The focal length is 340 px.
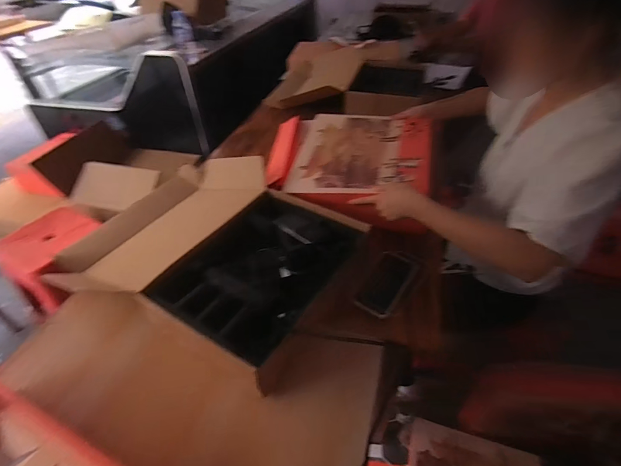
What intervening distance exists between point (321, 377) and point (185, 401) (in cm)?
21.2

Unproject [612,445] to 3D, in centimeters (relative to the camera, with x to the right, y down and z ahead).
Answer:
(95.0, 66.7, 107.9)

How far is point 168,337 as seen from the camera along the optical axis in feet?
1.958

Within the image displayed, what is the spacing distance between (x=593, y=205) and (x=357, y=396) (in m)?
0.473

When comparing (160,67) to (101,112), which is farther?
(160,67)

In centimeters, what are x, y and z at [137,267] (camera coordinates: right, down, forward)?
(-39.0, 7.7, 77.8)

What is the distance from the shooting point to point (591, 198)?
0.544 meters

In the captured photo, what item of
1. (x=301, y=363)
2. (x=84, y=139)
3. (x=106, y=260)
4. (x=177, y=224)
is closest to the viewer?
(x=301, y=363)

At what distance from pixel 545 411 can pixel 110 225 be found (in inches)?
61.32

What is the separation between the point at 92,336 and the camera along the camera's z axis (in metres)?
0.615

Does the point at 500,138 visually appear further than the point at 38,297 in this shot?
No

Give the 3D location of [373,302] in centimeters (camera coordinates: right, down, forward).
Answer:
(12.0, 13.2, 65.5)

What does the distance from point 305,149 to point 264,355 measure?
0.606 metres

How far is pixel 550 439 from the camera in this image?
1.251 metres

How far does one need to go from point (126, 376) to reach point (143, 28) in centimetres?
188.5

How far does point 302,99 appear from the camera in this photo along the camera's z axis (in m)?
1.260

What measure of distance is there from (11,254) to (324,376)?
1.321m

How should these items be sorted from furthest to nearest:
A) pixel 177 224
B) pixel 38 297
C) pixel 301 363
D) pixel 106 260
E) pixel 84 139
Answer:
pixel 84 139 > pixel 38 297 > pixel 177 224 > pixel 106 260 > pixel 301 363

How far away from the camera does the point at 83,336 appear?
61.4 cm

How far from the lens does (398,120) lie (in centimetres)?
96.4

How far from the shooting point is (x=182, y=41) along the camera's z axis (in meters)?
1.547

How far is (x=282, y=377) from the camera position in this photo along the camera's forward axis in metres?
0.525

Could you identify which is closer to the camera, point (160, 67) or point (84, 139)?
point (84, 139)
